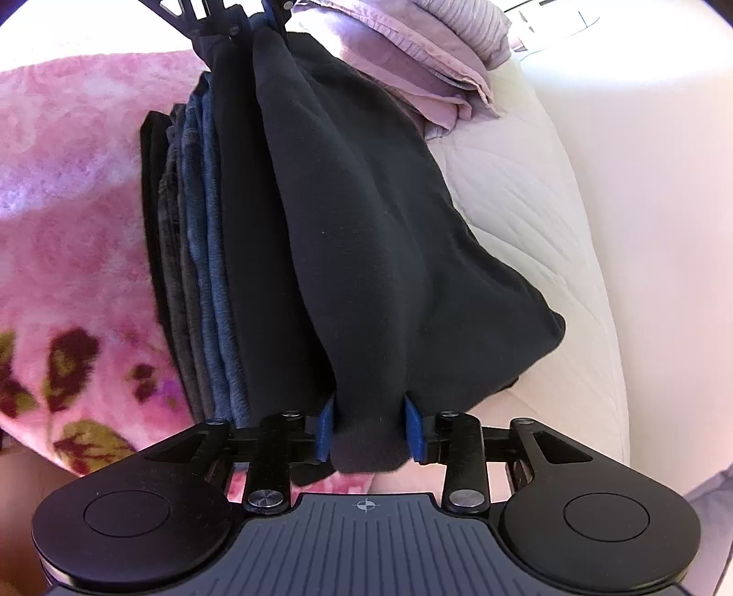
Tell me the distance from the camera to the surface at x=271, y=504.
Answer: 5.7 cm.
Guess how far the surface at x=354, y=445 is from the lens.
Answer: 13.3 cm.
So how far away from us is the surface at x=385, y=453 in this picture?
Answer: 13.4 cm.
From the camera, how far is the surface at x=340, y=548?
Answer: 4.7 cm.
